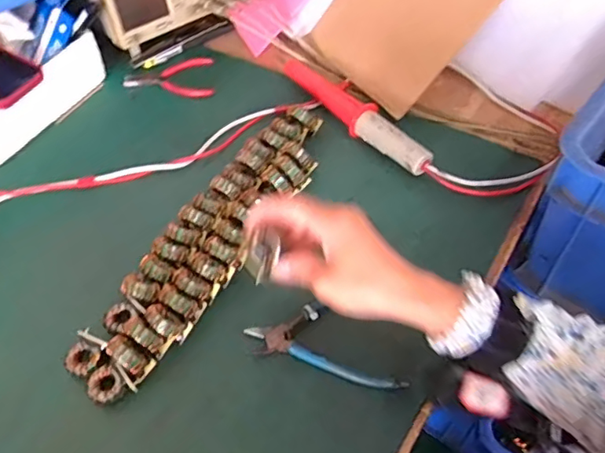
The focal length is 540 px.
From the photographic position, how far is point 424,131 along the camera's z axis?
0.710 m

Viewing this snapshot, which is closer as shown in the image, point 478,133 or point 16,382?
point 16,382

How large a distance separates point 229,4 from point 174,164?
9.96 inches

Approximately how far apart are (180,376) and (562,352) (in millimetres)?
311

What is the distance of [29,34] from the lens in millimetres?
686

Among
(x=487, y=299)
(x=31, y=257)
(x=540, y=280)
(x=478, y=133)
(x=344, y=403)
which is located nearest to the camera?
(x=487, y=299)

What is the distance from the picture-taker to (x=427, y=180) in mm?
620

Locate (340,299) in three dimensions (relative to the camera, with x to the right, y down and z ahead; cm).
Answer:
(2.8, 5.5, 40.3)

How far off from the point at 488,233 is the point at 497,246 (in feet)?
0.055

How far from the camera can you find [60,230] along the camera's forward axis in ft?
1.855

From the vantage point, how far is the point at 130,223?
1.930 feet

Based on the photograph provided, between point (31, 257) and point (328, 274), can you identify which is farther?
point (31, 257)

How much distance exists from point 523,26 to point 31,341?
67.7cm

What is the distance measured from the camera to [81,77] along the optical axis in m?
0.715

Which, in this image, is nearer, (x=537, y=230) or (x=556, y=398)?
(x=556, y=398)

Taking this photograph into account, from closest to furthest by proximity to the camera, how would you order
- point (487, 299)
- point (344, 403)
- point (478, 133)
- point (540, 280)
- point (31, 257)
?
point (487, 299) < point (344, 403) < point (31, 257) < point (540, 280) < point (478, 133)

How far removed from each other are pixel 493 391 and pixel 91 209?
44.2 cm

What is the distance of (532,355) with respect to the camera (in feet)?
1.298

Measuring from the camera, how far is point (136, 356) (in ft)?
1.503

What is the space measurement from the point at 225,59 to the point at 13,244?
1.269 feet

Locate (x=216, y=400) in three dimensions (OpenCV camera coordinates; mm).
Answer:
(-75, 152, 460)

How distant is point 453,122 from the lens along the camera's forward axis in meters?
0.692

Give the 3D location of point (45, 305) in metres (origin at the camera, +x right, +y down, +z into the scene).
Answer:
(-0.254, 0.077, 0.515)
